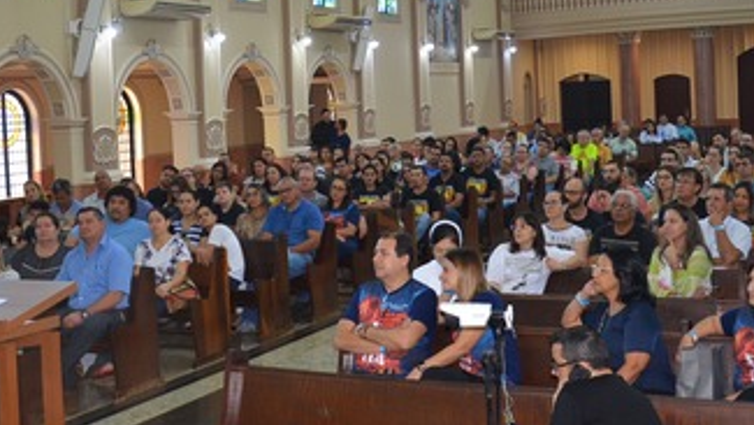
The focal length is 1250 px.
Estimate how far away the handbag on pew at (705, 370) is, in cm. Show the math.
Edges: (705, 341), (705, 400)
Physical size ≈ 27.6 cm
Apparent size = 400 − 341 = 59 px
Depth = focal length × physical size ÷ apparent size = 1250 × 27.6 ÷ 59 = 584.7 cm
